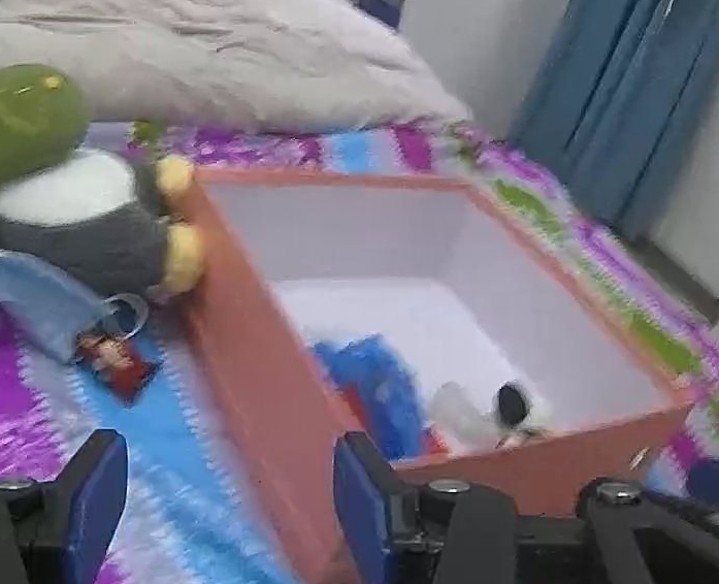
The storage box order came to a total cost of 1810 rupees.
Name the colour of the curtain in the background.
The curtain is blue.
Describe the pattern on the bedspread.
The bedspread has multicoloured stripes, including purple, blue, white and green.
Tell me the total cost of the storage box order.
The storage box order cost 1810 rupees in total.
What is the distance between the camera and the open orange box seen at <270, 365>, in centimeters? Number only.
50.6
Work out how far the spot at pixel <450, 560> is from the camera's viewpoint. (in centimeters) Number only.
8.6
Please determine how far apart the small red tag seen at <121, 360> and the open orange box seen at <270, 365> are. (in centimeters) Number only.
12.9
Distance of the grey penguin plush seen at <69, 221> relative to the spot seen at <18, 293>, in centimeters? Number only.
6.8
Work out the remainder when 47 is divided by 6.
The remainder is 5.
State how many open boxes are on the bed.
There is one open box on the bed.
